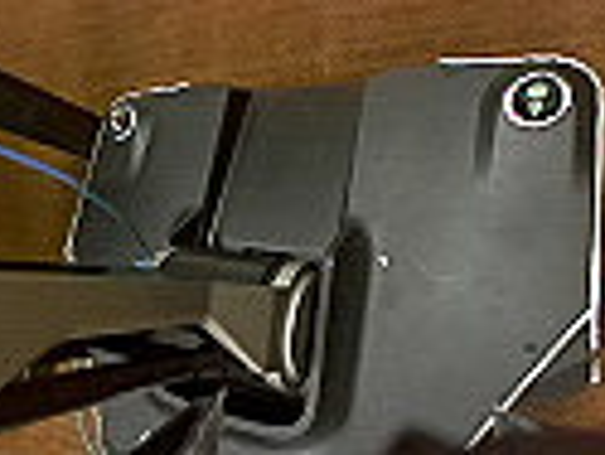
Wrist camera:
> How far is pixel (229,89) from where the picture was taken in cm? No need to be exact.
59 centimetres
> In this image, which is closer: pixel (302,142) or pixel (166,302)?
pixel (166,302)
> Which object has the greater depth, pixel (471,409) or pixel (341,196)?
pixel (341,196)
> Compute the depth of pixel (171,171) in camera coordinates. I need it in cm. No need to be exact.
59 centimetres
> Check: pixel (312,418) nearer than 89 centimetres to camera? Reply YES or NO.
YES
